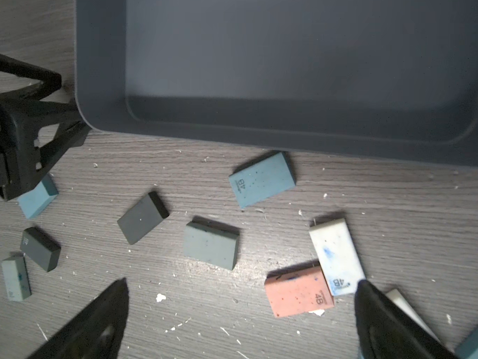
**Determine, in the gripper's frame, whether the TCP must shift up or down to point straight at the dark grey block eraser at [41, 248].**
In the gripper's own frame, pointing straight at the dark grey block eraser at [41, 248] requires the gripper to move down.

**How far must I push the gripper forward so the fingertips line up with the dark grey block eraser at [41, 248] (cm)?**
The dark grey block eraser at [41, 248] is 11.7 cm ahead.

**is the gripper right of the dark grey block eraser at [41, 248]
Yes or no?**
Yes

